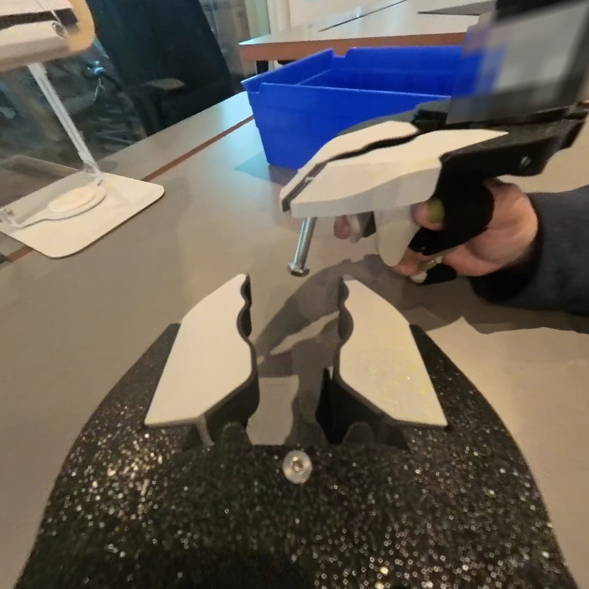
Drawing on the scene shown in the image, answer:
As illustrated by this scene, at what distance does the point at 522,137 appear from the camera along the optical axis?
0.095 m

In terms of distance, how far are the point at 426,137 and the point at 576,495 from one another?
18.8 centimetres

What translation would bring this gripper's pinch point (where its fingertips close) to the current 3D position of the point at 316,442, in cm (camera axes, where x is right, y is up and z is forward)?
(1.2, -9.7, 0.3)

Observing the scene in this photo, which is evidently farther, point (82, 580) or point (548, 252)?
point (548, 252)

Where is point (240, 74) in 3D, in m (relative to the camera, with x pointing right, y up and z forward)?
(-0.733, 2.992, 3.364)

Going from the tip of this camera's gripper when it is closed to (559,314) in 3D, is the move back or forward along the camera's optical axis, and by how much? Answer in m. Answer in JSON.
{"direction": "forward", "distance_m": 0.040}

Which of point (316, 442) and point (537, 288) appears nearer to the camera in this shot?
point (316, 442)

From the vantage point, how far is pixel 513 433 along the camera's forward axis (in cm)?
14.0

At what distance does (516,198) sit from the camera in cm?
13.4

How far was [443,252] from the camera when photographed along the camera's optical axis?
154mm

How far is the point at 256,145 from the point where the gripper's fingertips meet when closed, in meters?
0.406

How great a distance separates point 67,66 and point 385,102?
375.2cm

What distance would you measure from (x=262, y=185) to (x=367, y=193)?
293 millimetres

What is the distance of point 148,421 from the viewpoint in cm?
6.1

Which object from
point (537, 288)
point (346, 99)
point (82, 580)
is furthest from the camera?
point (346, 99)

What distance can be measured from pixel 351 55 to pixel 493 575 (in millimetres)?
544

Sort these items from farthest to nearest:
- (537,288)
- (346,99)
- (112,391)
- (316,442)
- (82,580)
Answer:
1. (346,99)
2. (537,288)
3. (316,442)
4. (112,391)
5. (82,580)

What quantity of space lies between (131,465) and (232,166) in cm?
43.0

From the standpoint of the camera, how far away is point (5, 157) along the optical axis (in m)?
2.581

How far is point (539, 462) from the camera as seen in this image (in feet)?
0.431

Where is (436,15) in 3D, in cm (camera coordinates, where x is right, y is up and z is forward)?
(36.4, 71.7, 63.5)

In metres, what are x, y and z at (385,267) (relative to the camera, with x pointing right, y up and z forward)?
(0.085, 0.026, 0.232)

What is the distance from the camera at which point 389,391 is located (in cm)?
6.9

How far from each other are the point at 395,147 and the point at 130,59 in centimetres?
122.1

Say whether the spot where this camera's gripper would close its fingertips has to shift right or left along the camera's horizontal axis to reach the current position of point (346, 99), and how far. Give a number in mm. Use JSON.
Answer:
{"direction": "right", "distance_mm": 52}

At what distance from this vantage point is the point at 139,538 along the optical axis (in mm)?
41

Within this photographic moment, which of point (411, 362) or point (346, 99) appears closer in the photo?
point (411, 362)
